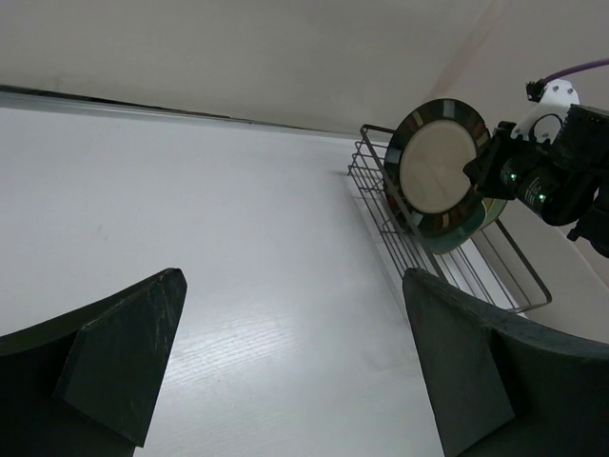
- How far is the spot at (144,201) from me, looking through this camera, in cm? Return JSON.
- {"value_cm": 52.0}
- What's the range from the camera to the spot at (423,241), in cm? Return JSON.
- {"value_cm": 64.5}
- Pick the farther one: the spot at (396,298) or the spot at (320,358). Return JSON.
- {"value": "spot at (396,298)"}
- What distance separates the spot at (507,242) from the camera, in cm? Return JSON.
- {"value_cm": 84.0}
